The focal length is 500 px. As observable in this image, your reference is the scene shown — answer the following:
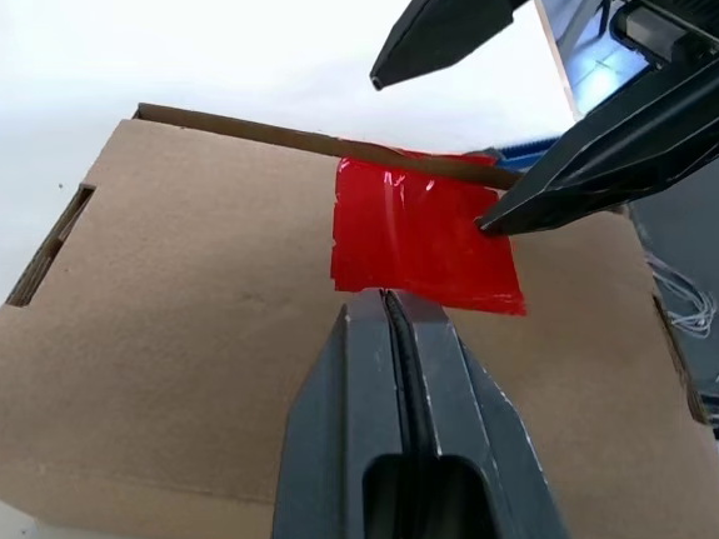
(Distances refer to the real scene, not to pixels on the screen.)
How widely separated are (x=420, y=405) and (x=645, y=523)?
64 millimetres

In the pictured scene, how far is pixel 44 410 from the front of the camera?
86 millimetres

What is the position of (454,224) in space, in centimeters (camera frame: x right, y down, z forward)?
(2.3, -1.1, 12.2)

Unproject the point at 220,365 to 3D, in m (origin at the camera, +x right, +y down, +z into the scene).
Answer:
(-0.027, 0.019, 0.095)

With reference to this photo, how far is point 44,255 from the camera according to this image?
0.344 feet

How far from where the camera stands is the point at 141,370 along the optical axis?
91mm

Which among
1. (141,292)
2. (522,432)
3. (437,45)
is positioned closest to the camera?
(522,432)

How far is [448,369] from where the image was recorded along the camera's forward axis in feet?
0.223

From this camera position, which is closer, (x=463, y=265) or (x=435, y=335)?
(x=435, y=335)

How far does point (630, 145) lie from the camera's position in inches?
4.10

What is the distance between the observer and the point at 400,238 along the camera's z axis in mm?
128

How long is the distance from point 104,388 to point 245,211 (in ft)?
0.166

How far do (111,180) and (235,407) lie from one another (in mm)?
67

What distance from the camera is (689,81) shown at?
10.1cm

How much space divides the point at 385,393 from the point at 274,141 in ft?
0.352

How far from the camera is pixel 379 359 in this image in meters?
0.067

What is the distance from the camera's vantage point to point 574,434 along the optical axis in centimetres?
10.4

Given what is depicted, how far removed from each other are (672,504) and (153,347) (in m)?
0.106

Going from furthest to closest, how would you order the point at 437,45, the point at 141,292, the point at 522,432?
the point at 437,45 → the point at 141,292 → the point at 522,432

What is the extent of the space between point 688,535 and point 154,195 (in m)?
0.133

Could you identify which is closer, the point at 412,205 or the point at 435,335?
the point at 435,335

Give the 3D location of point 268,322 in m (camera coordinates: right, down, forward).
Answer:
(-0.019, 0.011, 0.103)

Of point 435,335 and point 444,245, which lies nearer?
point 435,335
